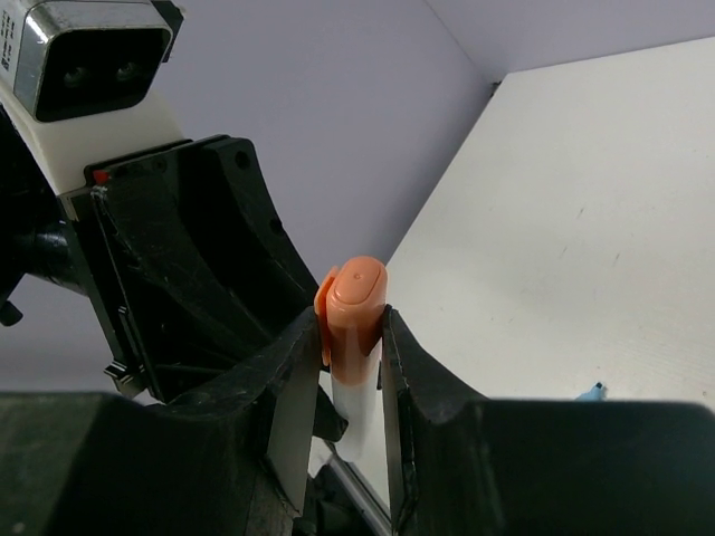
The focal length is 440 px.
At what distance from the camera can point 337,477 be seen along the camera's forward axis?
604mm

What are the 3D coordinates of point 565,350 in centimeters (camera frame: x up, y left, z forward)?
(-9.1, -21.1, 46.4)

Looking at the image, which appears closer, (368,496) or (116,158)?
(116,158)

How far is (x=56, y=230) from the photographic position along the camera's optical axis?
0.650ft

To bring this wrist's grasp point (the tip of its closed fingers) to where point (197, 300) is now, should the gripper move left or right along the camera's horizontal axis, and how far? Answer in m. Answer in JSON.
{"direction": "left", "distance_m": 0.056}

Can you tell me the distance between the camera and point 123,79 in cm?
16.0

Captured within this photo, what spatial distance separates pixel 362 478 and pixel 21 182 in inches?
20.49

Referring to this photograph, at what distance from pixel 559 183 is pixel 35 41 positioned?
582 mm

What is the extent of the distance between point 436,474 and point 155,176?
153 millimetres

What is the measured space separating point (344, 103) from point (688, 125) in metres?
0.489

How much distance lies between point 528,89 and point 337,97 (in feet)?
1.066

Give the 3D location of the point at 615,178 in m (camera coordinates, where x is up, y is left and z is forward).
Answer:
(0.106, -0.301, 0.529)

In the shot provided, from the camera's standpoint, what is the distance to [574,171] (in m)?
0.579

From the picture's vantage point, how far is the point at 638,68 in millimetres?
590

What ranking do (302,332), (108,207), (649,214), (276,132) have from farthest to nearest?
(276,132), (649,214), (108,207), (302,332)

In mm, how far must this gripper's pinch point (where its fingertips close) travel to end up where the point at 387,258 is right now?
699

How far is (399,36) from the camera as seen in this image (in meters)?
0.771

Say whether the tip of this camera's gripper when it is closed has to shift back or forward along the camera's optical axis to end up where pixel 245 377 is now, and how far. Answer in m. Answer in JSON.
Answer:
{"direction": "back", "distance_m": 0.062}

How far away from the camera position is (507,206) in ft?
2.094

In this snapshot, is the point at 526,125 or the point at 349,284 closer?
the point at 349,284

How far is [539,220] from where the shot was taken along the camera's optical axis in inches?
22.90

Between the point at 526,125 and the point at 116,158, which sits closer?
the point at 116,158

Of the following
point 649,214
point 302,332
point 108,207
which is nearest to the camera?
point 302,332

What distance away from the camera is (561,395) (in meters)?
0.443

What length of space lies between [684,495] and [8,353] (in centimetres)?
73.6

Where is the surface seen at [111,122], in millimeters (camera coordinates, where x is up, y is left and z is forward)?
(55, 99, 168)

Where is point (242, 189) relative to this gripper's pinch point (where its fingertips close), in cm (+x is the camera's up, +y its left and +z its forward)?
(5.2, 4.8, 4.0)
